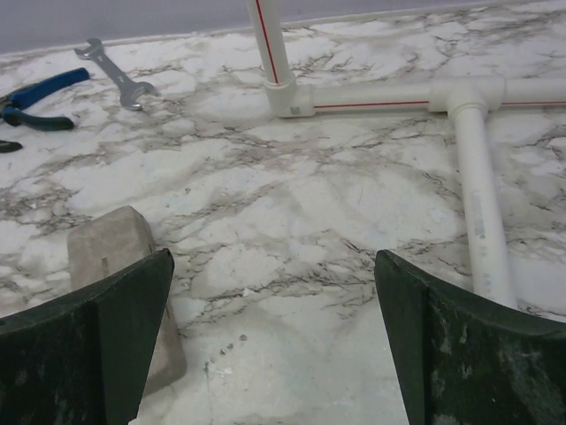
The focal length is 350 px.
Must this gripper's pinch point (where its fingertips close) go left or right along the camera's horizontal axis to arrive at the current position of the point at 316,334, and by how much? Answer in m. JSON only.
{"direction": "right", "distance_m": 0.029}

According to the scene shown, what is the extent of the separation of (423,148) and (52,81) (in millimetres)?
516

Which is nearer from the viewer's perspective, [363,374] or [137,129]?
[363,374]

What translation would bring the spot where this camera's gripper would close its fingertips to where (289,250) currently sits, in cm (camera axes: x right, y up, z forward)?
(0.9, -1.2, 15.9)

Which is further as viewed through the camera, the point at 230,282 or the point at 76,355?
the point at 230,282

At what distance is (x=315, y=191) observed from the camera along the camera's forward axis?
0.34 m

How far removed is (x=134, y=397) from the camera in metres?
0.11

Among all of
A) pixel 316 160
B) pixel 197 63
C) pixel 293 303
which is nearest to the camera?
pixel 293 303

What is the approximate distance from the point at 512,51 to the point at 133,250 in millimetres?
459

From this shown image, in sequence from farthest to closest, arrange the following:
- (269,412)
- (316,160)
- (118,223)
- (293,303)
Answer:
(316,160)
(118,223)
(293,303)
(269,412)

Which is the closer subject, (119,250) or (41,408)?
(41,408)

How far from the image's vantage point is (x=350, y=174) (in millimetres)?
340

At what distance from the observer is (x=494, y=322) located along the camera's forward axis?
7.2cm

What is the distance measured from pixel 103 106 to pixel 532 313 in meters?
0.53

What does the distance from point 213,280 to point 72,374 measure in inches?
8.82

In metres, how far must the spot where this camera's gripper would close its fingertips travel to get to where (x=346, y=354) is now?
0.14

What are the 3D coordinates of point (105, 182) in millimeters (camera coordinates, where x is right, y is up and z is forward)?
(-204, 36, 390)

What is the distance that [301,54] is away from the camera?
1.498 feet

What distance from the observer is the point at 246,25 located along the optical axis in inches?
20.40

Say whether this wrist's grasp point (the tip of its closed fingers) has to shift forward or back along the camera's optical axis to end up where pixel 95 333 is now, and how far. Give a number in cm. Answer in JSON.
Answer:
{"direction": "back", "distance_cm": 5.8}

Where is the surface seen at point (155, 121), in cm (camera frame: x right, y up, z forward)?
(-16.3, 11.7, 43.2)

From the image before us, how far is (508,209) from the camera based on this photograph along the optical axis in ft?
0.97

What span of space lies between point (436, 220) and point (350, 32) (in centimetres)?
30.3

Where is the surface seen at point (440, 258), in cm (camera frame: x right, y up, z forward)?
(12.7, -3.5, 28.2)

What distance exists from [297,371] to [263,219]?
13.7 centimetres

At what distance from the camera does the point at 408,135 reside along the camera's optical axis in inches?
13.95

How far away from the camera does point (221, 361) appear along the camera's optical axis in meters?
0.27
